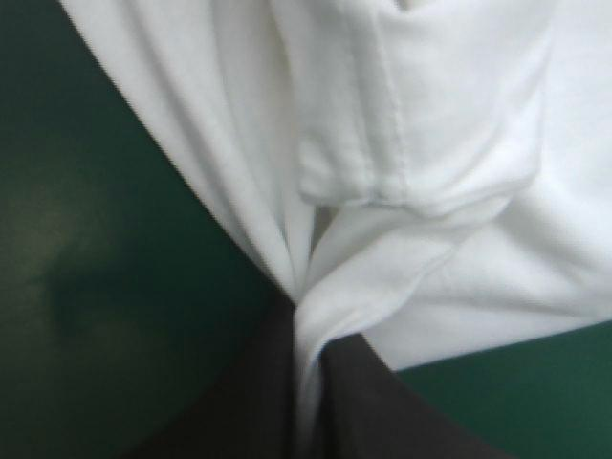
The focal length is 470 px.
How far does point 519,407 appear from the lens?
13.4 cm

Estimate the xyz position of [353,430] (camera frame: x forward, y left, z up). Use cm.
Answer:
(6.4, -0.7, -3.0)

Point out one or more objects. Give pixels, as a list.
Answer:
- T-shirt (431, 143)

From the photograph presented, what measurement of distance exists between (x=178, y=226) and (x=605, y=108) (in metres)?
0.108

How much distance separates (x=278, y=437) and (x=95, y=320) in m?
0.070

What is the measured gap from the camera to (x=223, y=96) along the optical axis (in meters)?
0.104

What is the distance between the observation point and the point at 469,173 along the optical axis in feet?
0.337

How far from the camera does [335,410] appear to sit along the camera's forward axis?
0.231ft

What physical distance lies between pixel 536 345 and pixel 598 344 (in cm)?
1.8

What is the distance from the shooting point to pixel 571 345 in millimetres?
132

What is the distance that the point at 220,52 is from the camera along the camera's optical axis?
0.102 metres

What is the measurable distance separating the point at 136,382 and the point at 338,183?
7.1 centimetres

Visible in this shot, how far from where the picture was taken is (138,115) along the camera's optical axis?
107 mm

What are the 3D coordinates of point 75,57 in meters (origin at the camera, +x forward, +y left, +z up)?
(0.104, 0.049, 0.032)

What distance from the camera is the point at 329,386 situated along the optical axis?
0.261 ft
